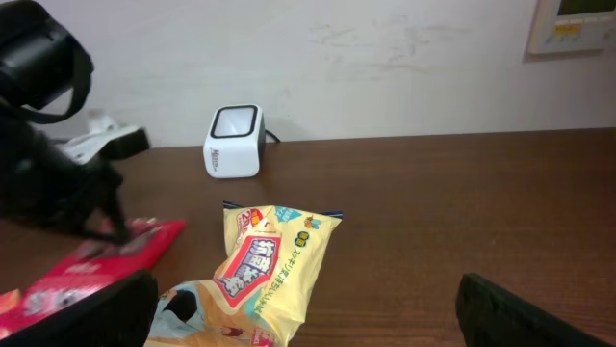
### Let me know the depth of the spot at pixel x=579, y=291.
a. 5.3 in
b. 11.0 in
b. 11.0 in

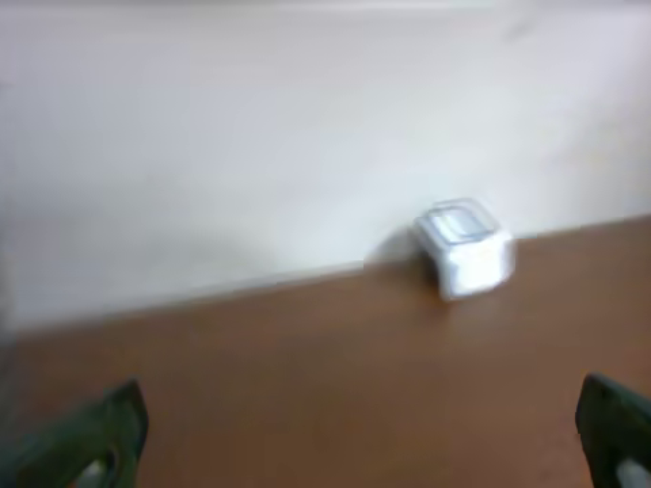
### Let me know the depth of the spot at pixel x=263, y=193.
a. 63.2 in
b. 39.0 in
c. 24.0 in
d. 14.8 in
c. 24.0 in

